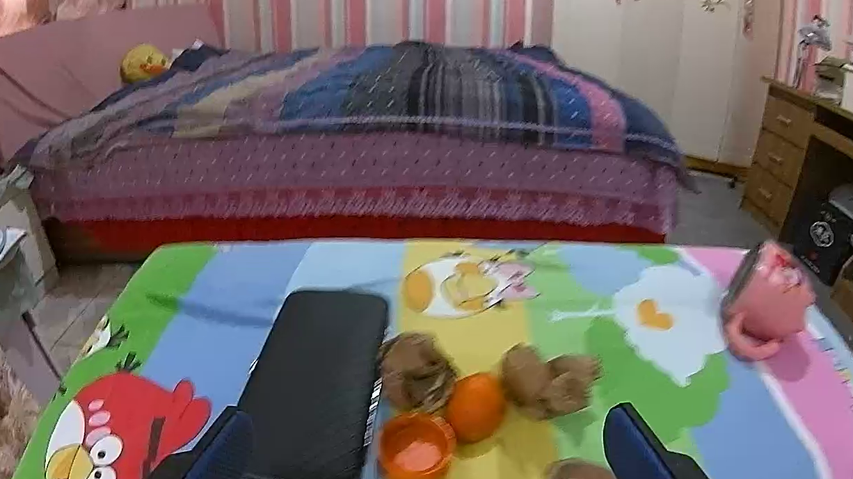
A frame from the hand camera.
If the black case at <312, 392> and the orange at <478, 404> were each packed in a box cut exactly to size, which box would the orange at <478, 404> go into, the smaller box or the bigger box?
the smaller box
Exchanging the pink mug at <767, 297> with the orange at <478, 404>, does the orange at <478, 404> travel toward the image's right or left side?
right
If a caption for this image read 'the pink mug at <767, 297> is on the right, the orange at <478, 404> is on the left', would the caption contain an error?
no
